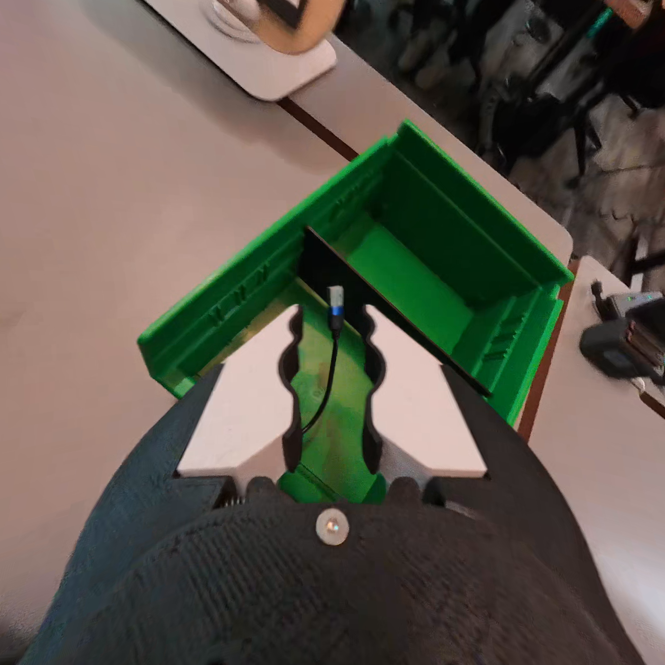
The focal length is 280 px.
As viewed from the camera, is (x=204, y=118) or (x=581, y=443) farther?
(x=581, y=443)

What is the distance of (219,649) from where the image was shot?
0.038m

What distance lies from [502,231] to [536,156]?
6.310 ft

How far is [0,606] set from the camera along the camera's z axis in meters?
0.175

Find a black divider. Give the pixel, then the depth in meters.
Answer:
(321, 265), 0.238 meters

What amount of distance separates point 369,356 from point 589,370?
442 millimetres

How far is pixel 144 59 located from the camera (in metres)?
0.307

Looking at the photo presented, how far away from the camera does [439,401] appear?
8.0cm

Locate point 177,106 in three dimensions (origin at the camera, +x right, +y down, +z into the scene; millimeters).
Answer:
(-169, -247, 305)

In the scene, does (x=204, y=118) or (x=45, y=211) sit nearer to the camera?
(x=45, y=211)

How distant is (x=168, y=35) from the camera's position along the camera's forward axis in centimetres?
32.6

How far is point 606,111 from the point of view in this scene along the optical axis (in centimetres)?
218.5

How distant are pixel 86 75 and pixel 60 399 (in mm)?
324

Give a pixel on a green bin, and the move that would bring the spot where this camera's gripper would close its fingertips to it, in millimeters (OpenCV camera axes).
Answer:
[223,309], offset (-77, -1, 43)

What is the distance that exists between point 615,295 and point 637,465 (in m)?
0.234

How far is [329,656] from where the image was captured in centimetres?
3.7

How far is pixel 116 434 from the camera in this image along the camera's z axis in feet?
0.704

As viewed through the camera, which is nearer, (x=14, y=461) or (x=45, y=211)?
(x=14, y=461)

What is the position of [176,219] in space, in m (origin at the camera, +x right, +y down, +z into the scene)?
(-0.152, -0.111, 0.272)
